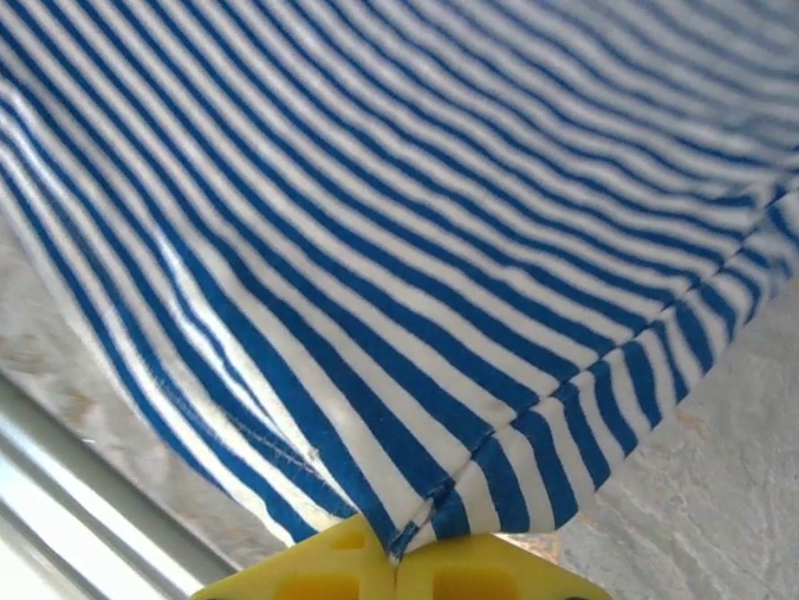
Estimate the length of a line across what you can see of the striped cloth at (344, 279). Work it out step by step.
Actual size ~ 29.5 cm
Edges: (46, 279), (783, 279)
Size in the image = 783 - 46 = 737 px
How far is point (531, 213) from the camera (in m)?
0.185
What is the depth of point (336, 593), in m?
0.072
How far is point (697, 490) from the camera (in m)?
0.172
